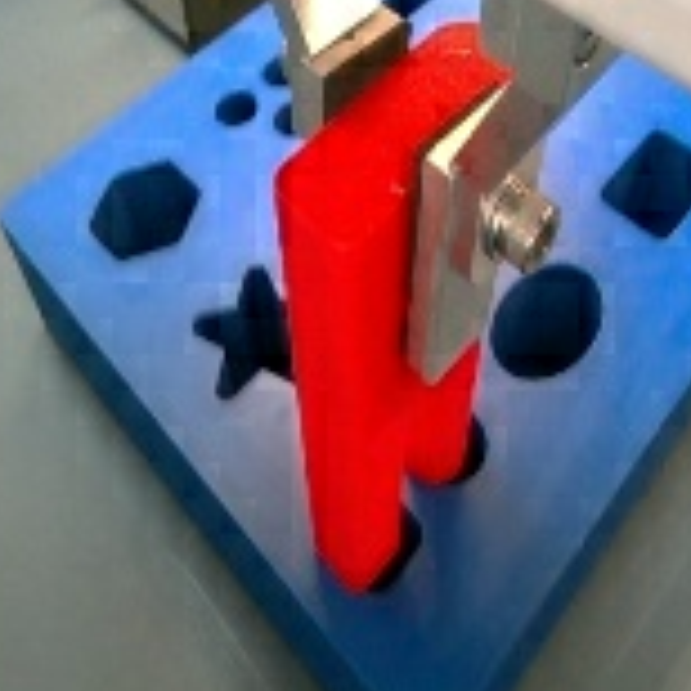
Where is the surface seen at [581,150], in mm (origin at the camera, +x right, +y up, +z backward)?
(93, 57, -282)

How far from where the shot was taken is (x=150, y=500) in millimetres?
271

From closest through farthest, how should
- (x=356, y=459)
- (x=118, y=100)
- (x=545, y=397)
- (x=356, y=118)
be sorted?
(x=356, y=118)
(x=356, y=459)
(x=545, y=397)
(x=118, y=100)

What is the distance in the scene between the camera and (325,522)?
0.180 m

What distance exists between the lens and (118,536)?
0.865ft

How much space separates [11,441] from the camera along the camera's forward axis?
0.945ft

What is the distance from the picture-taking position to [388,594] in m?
0.195

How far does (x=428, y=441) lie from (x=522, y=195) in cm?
9.0

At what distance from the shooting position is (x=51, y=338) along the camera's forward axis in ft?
1.033

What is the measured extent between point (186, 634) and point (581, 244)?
0.176 m

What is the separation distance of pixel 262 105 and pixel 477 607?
189mm

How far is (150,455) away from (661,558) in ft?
0.629

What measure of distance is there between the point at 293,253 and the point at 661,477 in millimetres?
194

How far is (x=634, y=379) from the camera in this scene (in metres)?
0.226

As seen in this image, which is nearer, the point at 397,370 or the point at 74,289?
the point at 397,370

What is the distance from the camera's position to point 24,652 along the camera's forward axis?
0.242 metres

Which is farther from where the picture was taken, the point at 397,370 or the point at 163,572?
the point at 163,572

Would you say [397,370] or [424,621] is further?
[424,621]

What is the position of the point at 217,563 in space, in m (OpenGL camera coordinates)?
(-0.047, -0.061, -0.256)

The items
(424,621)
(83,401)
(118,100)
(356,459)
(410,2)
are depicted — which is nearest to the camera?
(356,459)

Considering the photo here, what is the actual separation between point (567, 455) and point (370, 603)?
0.071 m

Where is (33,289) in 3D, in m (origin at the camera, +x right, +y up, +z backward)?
(-0.131, 0.017, -0.298)

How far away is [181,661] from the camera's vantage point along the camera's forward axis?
0.782 feet
